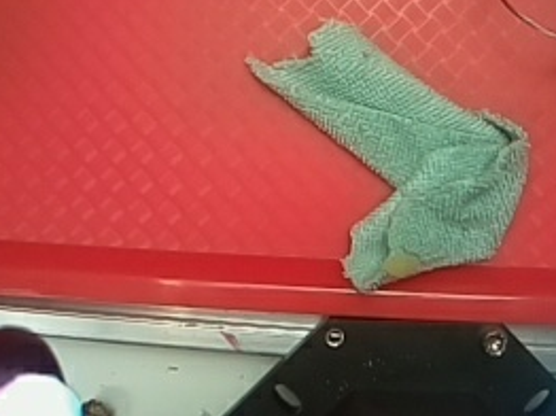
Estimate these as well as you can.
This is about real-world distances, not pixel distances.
Q: how far apart pixel (255,132) and pixel (51,153)
A: About 8.1 centimetres, straight-line.
Q: Pixel (73,54) closer than 41 centimetres to the lens? (yes/no)
A: yes
Q: What depth does the camera see pixel (217,298) at?
A: Maybe 26.8 centimetres.
Q: How far away does pixel (472,270) sit from the point where this was shot?
A: Its depth is about 27.2 centimetres.
Q: Pixel (200,196) is how far from the camera?
A: Approximately 27.6 centimetres.
Q: Depth reading at pixel (51,153)?
A: 27.9 centimetres.
Q: What depth does the camera see pixel (255,132) at?
A: Looks like 27.3 centimetres.
